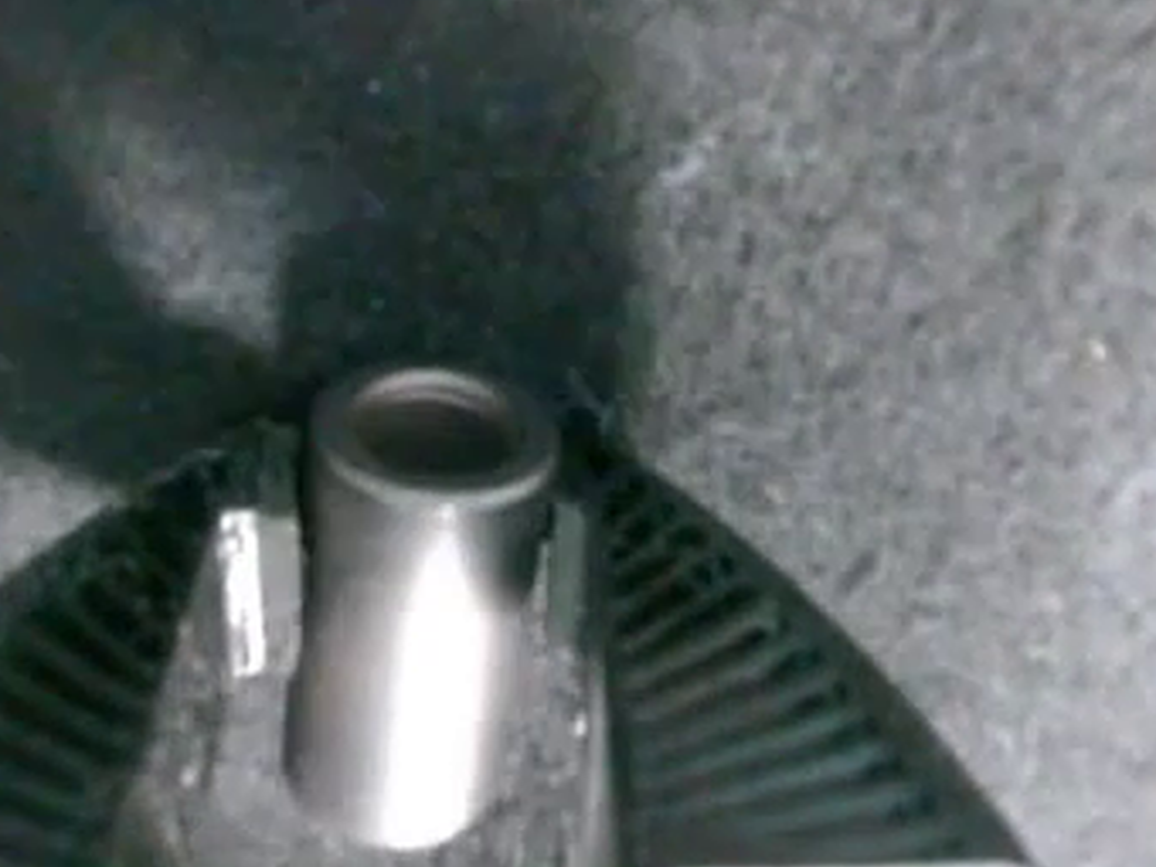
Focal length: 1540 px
Q: Tell me the actual length of the dark sleeve.
A: I make the dark sleeve about 4.1 centimetres.
Q: Could you tell me the width of the dark sleeve?
A: Around 1.7 centimetres, I'd say.
